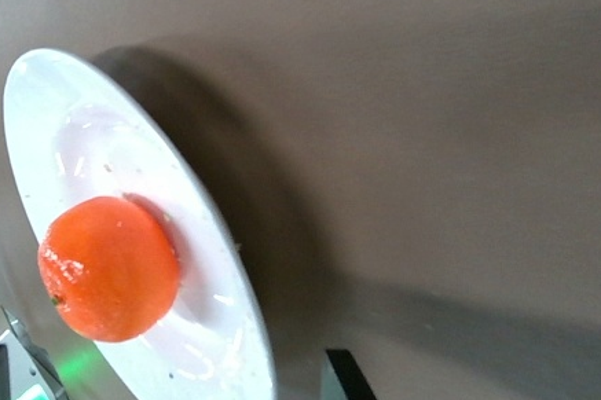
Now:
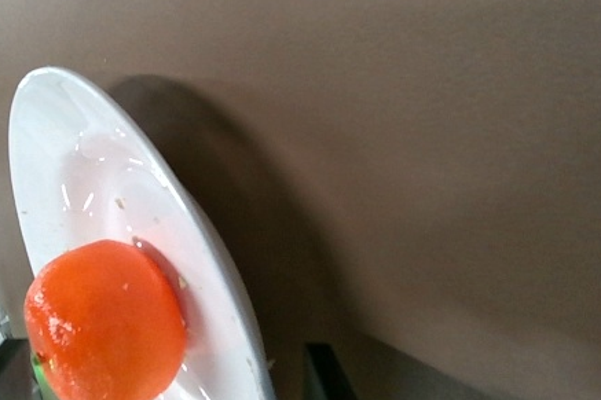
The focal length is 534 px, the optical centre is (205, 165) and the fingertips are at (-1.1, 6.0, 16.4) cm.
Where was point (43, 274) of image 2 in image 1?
[50, 230]
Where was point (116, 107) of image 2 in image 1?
[97, 71]
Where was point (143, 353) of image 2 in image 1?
[143, 277]
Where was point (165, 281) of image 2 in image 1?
[154, 219]
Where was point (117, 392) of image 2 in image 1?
[125, 311]
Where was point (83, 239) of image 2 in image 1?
[80, 200]
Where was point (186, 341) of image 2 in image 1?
[179, 270]
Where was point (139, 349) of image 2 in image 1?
[139, 274]
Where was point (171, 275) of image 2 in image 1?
[158, 215]
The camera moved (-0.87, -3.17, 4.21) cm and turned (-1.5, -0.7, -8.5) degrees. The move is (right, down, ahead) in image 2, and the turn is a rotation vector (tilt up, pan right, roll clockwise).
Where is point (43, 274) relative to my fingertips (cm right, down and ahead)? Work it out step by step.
Same point in image 1: (50, 230)
Lens distortion: small
Corrected for the turn = (50, 230) rotated by (1.5, 0.7, 8.5) degrees = (51, 193)
Parallax in y = 193 − 274 = -81 px
Pixels from centre = 193 − 165 = 28 px
Depth = (focal length × move down − pixels from centre × move ahead) ÷ parallax = (534 × (-3.17) − 28 × 4.21) ÷ (-81) = (-1692.78 − 117.88) ÷ (-81) = -1810.66 ÷ (-81) = 22.4 cm
Right of the camera = (x − centre x) × depth ÷ focal length = (43 − 205) × 22.4 ÷ 534 = -6.8 cm
Down from the camera = (y − centre y) × depth ÷ focal length = (274 − 165) × 22.4 ÷ 534 = 4.6 cm
From the fingertips = (right, down, depth) − fingertips = (-6.8, 4.6, 22.4) − (-1.1, 6.0, 16.4) = (-5.7, -1.4, 6.0) cm
Is that point where the fingertips would close? no
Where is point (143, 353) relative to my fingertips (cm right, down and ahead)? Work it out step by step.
Same point in image 1: (143, 277)
Lens distortion: small
Corrected for the turn = (143, 277) rotated by (1.5, 0.7, 8.5) degrees = (135, 253)
Parallax in y = 253 − 353 = -100 px
Pixels from centre = 253 − 165 = 88 px
Depth = (focal length × move down − pixels from centre × move ahead) ÷ parallax = (534 × (-3.17) − 88 × 4.21) ÷ (-100) = (-1692.78 − 370.48) ÷ (-100) = -2063.26 ÷ (-100) = 20.6 cm
Right of the camera = (x − centre x) × depth ÷ focal length = (143 − 205) × 20.6 ÷ 534 = -2.4 cm
Down from the camera = (y − centre y) × depth ÷ focal length = (353 − 165) × 20.6 ÷ 534 = 7.3 cm
From the fingertips = (right, down, depth) − fingertips = (-2.4, 7.3, 20.6) − (-1.1, 6.0, 16.4) = (-1.3, 1.3, 4.2) cm
Is that point where the fingertips would close? no
